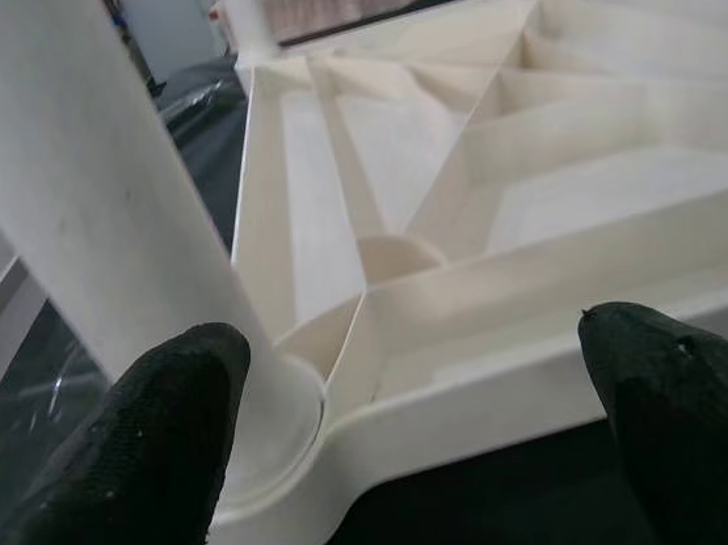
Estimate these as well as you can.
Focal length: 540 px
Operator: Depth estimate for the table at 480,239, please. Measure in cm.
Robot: 25.7 cm
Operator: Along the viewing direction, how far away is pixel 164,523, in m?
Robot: 0.067 m
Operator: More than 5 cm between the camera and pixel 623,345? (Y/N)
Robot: Y
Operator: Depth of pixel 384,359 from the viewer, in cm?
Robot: 20.2 cm
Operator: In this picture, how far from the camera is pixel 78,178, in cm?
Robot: 9.7 cm
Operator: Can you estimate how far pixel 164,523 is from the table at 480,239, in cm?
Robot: 21.2 cm
